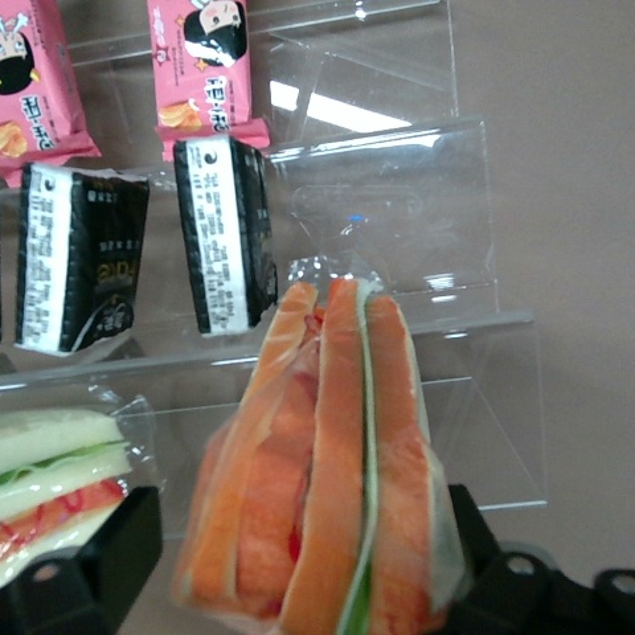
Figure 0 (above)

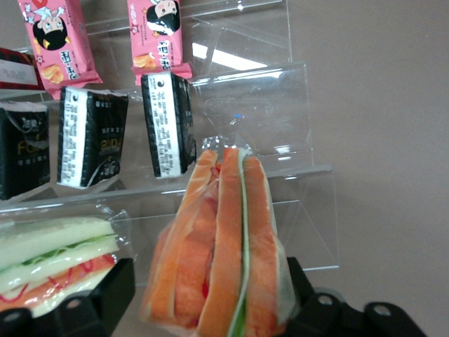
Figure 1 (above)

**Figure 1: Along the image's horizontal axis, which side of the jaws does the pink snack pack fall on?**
left

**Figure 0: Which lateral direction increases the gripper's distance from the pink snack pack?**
right

